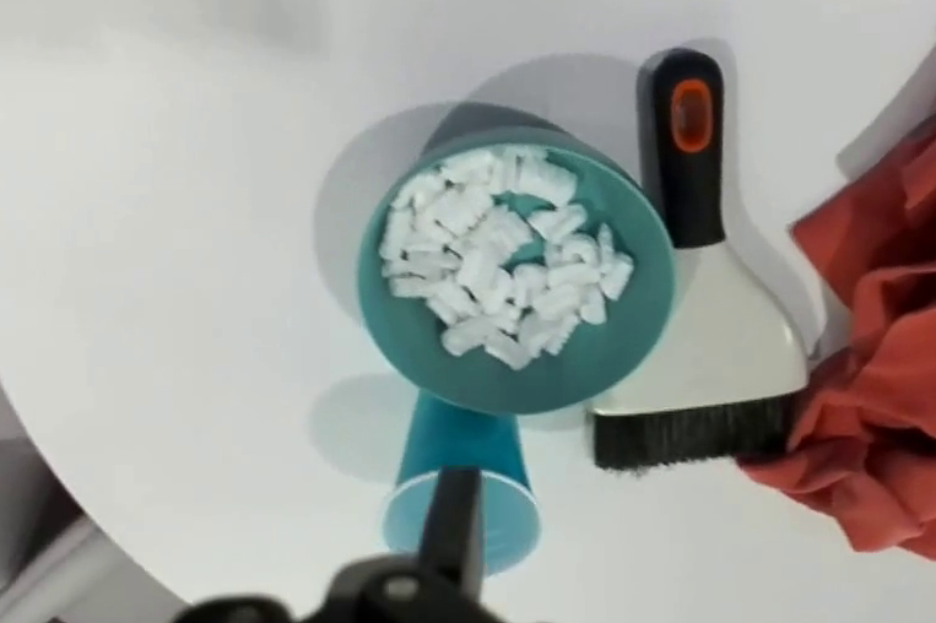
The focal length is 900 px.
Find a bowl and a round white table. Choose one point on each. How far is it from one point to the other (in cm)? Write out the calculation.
Bowl: pixel (520, 383), depth ≈ 54.2 cm
Round white table: pixel (164, 236), depth ≈ 51.8 cm
Difference across the image ≈ 22.0 cm
Depth difference = 54.2 - 51.8 = 2.4 cm
Total distance = √(difference across the image² + depth difference²) = √(22.0² + 2.4²) = 22.1 cm
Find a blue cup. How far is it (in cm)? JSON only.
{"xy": [459, 439], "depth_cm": 52.2}
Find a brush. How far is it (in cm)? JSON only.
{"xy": [712, 336], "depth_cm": 55.2}
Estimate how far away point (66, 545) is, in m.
1.047
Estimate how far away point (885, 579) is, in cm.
75.6
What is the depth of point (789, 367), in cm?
57.4
